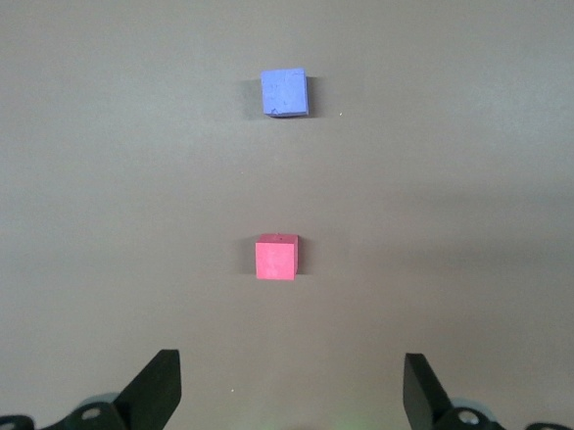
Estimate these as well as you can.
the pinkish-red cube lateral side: Left.
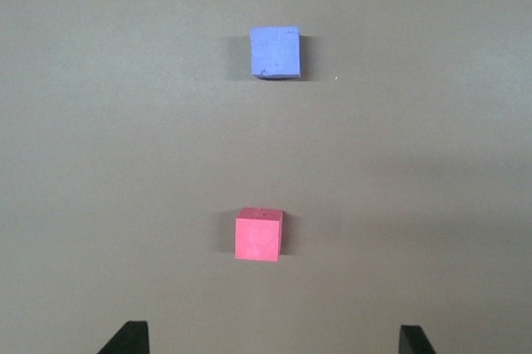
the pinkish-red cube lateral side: Left.
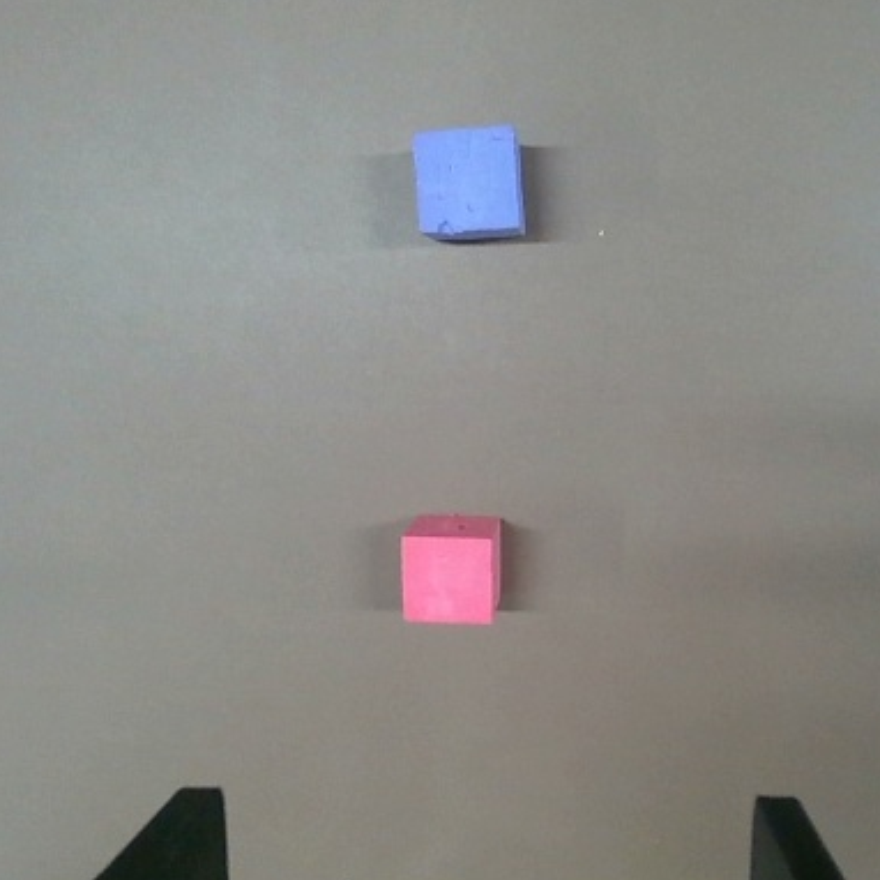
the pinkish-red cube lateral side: Left.
